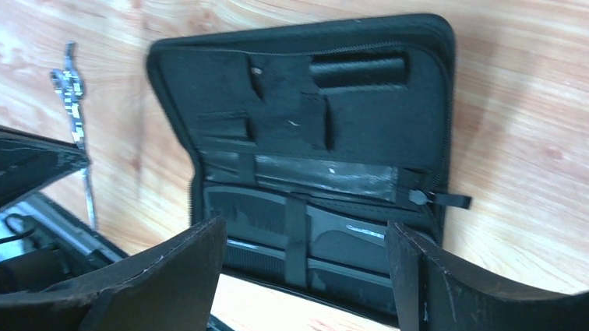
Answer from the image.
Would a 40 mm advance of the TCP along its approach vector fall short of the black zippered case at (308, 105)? Yes.
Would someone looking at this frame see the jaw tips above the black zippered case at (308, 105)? No.
